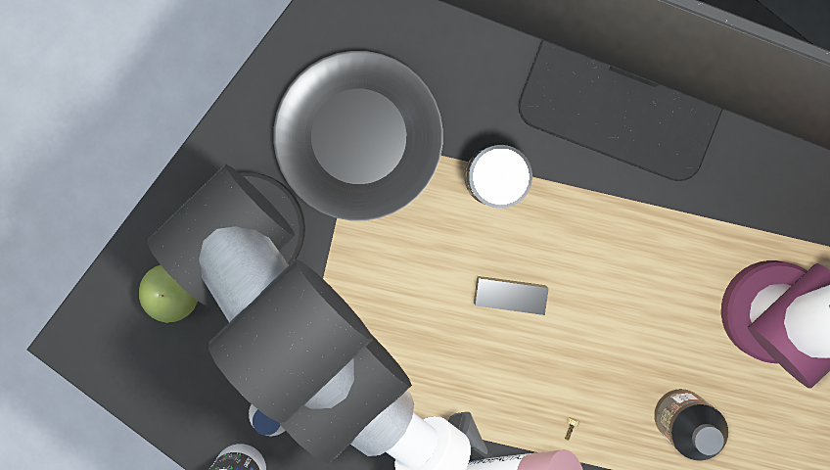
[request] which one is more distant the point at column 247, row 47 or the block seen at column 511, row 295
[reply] point at column 247, row 47
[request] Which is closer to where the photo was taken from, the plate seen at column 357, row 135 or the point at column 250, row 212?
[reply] point at column 250, row 212
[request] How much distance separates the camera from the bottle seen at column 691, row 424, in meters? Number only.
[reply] 1.20
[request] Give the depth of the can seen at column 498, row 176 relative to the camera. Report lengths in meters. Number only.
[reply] 1.17
